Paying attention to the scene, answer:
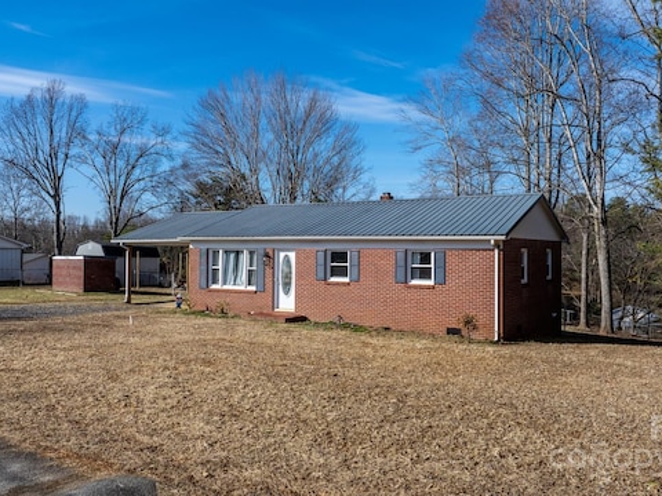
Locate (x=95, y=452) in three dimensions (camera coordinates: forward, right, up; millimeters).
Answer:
(5785, -2235, -1950)

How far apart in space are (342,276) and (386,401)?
9.49 m

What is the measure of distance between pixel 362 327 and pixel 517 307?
13.5 ft

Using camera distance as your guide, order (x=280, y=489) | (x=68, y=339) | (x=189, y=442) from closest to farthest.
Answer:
1. (x=280, y=489)
2. (x=189, y=442)
3. (x=68, y=339)

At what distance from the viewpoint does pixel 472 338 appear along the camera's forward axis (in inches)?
568

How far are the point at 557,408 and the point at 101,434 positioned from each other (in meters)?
5.36

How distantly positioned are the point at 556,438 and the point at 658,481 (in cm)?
125

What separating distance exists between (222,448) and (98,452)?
1.16m

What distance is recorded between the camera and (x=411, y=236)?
1518cm

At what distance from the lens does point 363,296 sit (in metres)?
16.4

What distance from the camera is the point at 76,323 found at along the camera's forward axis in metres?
16.7

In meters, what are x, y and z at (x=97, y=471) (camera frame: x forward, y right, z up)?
(5.25, -2.02, -1.94)

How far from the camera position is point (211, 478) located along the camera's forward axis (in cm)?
510

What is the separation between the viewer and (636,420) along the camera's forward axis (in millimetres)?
6868

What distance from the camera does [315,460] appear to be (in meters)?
5.52

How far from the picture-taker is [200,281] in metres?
20.2

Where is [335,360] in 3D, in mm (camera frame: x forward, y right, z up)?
(10910, 93, -2047)

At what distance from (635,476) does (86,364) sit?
8506 millimetres

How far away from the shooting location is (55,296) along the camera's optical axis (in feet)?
88.9

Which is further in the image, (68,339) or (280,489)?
(68,339)

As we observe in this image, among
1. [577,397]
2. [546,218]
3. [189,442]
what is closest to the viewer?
[189,442]

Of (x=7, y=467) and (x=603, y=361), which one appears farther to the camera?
(x=603, y=361)

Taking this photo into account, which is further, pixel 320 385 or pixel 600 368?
pixel 600 368
